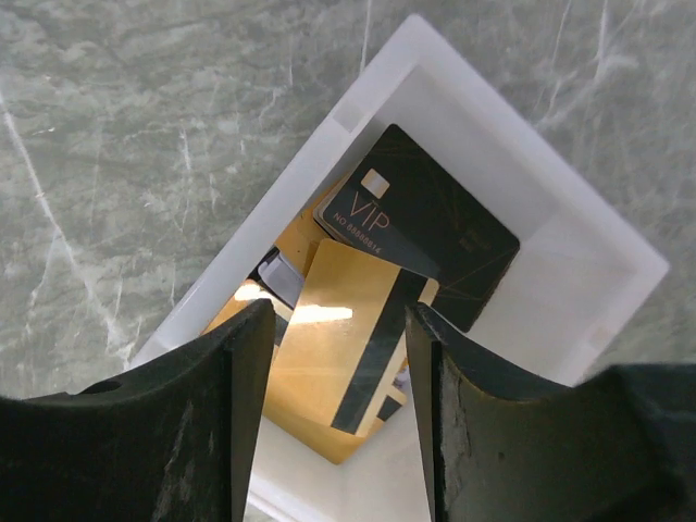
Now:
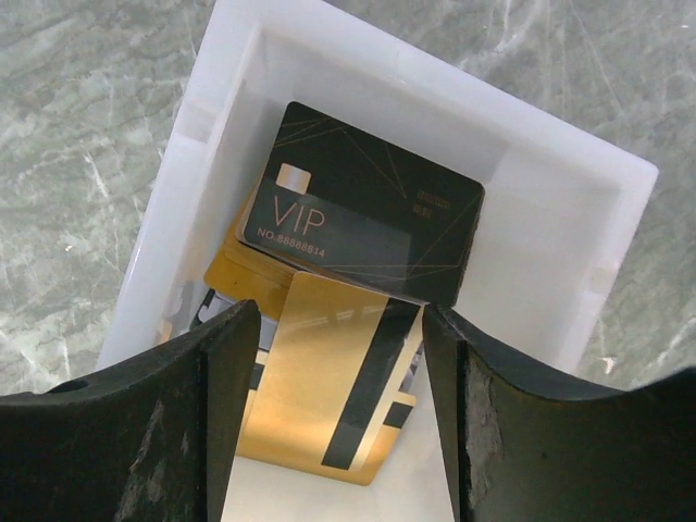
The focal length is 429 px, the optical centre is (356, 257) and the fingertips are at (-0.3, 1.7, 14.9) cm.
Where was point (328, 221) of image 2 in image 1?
[391, 226]
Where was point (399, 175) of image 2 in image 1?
[457, 210]
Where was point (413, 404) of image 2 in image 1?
[403, 402]
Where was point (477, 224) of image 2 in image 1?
[506, 272]
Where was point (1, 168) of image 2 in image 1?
[113, 128]
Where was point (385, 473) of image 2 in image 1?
[359, 457]
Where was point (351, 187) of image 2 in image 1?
[414, 206]
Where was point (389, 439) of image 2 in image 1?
[372, 429]
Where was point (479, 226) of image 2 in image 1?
[507, 274]
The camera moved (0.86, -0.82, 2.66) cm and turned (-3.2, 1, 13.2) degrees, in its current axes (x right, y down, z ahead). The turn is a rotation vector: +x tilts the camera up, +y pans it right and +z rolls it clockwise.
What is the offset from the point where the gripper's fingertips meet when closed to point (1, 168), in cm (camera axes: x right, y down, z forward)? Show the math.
Match in image 1: (113, 128)
Lens distortion: small
Without the rotation = (113, 128) rotated by (3.2, -1, -13.2) degrees = (73, 162)
Shift in x = 73 − 1 = 72 px
Pixels from centre = 73 − 356 = -283 px
Depth = (focal length × move right − pixels from centre × move ahead) / shift = (429 × 0.86 − (-283) × 2.66) / 72 = (368.94 − (-752.78)) / 72 = 1121.72 / 72 = 15.6 cm
Right of the camera ≈ -13.1 cm
Down from the camera ≈ -3.3 cm
Offset = (right, down, depth) − fingertips = (-13.1, -3.3, 15.6) − (-0.3, 1.7, 14.9) = (-12.8, -5.0, 0.7) cm
Would closing now pinch that exact spot? no
